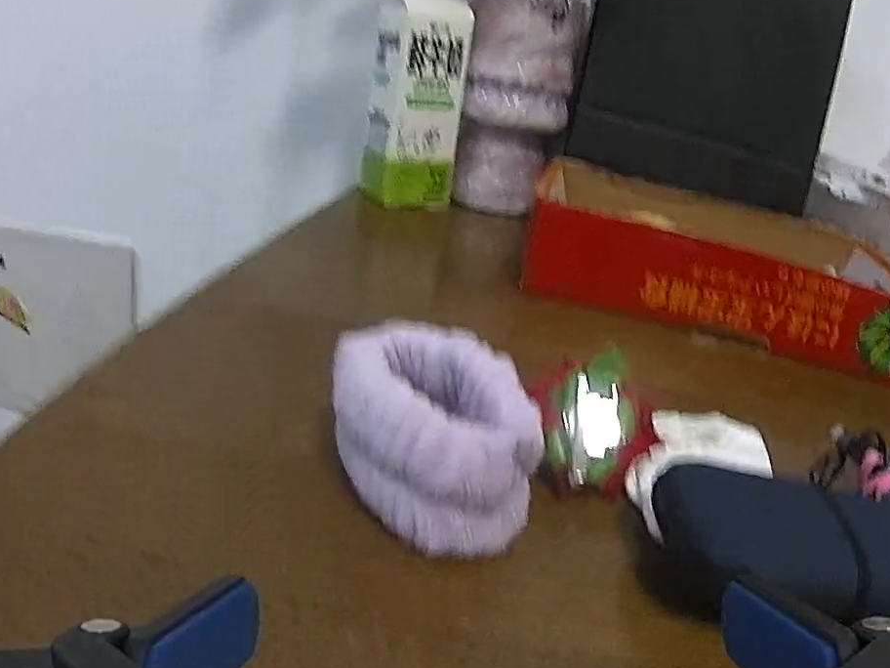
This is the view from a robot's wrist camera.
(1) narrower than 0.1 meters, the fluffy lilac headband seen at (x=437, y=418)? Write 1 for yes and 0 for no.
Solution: 1
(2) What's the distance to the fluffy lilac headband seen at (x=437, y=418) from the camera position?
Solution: 24.4 centimeters.
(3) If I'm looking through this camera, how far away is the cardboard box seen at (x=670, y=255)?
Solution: 49.9 centimeters.
